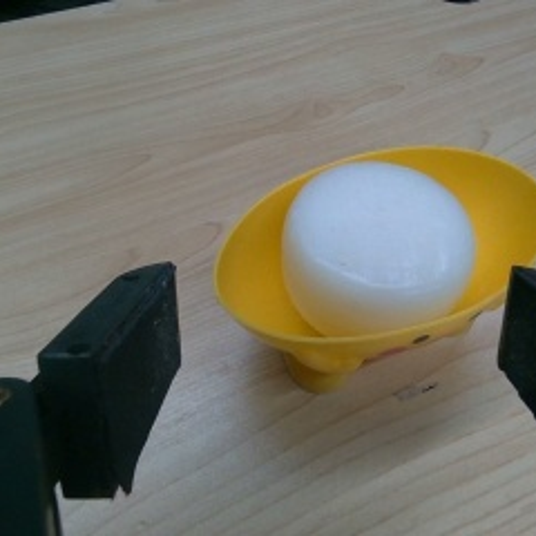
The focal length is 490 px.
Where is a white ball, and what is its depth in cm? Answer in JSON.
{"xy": [380, 246], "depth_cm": 15.4}
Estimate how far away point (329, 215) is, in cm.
16.1
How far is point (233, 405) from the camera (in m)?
0.190
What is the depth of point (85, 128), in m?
0.280
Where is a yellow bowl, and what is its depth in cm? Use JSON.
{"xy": [501, 195], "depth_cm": 19.3}
